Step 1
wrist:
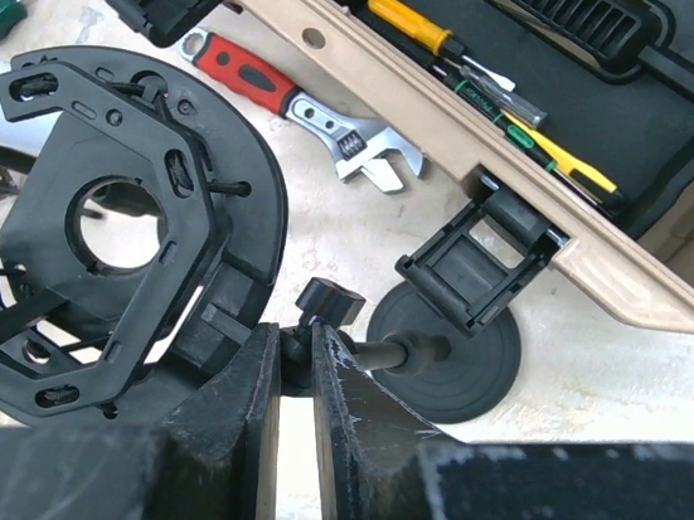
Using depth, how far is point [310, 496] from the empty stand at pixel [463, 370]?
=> 15.9cm.
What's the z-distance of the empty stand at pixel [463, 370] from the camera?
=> 38.9cm.
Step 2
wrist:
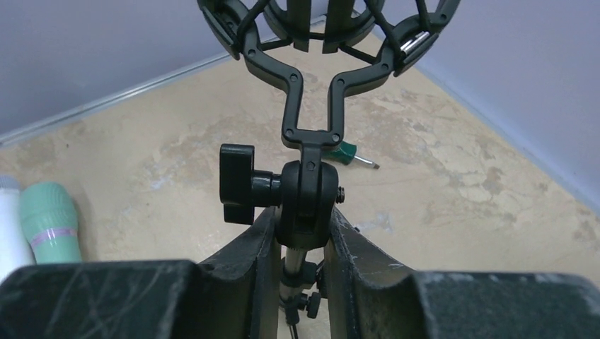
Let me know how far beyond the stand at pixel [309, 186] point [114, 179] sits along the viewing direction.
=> 27.4cm.
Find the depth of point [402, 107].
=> 47.6cm.
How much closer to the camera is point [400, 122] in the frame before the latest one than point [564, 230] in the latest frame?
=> 13.1cm.
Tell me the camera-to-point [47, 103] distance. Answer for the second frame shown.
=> 44.3cm.
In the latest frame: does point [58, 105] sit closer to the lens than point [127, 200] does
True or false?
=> False.
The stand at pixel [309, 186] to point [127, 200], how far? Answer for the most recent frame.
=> 33.8cm.
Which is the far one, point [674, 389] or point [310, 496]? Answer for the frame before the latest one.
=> Point [310, 496].
